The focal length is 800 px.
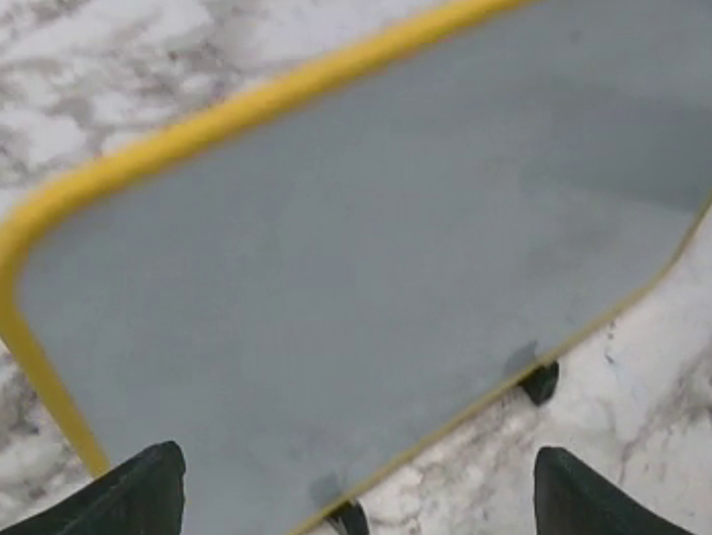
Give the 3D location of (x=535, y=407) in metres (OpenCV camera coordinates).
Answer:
(0.107, 0.083, 0.466)

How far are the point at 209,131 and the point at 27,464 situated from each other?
302 mm

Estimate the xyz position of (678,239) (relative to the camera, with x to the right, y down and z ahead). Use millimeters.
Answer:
(190, -16, 467)

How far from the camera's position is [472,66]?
21.3cm

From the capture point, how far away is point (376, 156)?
0.215 m

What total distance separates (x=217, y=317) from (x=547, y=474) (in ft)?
0.366

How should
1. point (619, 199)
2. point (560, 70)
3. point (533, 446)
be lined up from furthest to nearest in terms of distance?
point (533, 446), point (619, 199), point (560, 70)

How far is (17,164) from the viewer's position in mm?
485

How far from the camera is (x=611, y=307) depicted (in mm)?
477

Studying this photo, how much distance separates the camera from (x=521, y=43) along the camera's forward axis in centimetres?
22.0

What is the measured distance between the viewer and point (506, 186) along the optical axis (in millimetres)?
276

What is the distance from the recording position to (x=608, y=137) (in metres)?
0.300

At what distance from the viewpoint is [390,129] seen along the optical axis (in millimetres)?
210

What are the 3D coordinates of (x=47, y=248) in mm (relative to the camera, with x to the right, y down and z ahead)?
(-61, -4, 164)

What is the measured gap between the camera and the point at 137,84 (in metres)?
0.523

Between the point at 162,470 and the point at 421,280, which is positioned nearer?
the point at 162,470

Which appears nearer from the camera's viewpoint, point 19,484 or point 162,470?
point 162,470

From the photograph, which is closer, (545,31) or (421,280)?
(545,31)

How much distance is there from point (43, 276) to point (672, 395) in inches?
16.39

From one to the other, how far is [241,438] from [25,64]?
0.340 meters

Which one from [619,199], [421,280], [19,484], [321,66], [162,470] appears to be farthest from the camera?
[19,484]

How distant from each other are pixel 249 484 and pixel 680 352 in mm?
312

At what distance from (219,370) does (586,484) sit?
0.476 ft
